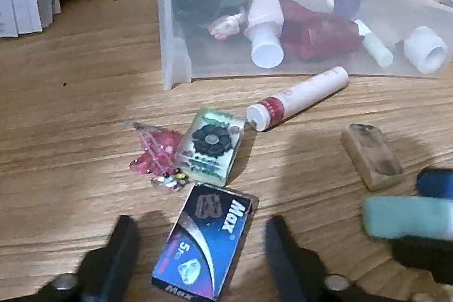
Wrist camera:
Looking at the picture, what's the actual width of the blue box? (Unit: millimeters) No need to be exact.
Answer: 28 millimeters.
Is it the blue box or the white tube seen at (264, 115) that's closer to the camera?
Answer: The blue box.
